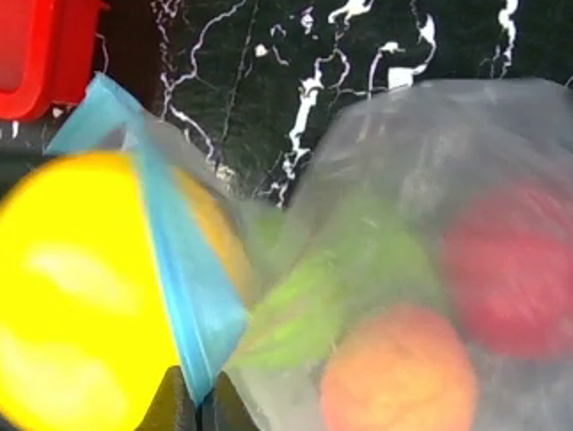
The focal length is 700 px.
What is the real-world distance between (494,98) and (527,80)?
0.058 feet

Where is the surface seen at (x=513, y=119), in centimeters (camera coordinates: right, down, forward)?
(11.3, -4.7, 37.2)

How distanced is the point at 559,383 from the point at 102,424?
0.904 ft

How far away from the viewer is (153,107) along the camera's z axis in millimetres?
421

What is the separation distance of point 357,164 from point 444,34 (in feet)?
0.260

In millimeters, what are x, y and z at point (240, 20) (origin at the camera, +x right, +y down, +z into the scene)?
(-27, -110, 408)

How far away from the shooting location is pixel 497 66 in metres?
0.376

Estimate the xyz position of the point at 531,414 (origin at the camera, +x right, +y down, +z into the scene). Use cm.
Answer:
(12.2, 10.0, 35.3)

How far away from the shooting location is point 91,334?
144mm

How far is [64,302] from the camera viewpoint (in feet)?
0.476

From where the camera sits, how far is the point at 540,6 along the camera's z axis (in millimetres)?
372

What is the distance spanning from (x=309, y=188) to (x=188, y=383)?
263 mm

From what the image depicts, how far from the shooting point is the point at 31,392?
148 millimetres

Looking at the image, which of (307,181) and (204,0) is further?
(204,0)

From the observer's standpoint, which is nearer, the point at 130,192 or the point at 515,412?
the point at 130,192

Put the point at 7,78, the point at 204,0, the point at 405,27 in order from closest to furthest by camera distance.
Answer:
the point at 405,27
the point at 204,0
the point at 7,78

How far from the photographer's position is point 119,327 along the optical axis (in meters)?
0.143

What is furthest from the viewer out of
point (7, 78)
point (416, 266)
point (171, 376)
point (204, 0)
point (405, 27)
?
point (7, 78)

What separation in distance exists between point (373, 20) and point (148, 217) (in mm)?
275

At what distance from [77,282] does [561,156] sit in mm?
288

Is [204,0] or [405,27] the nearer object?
[405,27]

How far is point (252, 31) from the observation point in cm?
40.6

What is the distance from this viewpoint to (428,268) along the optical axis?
0.347 meters
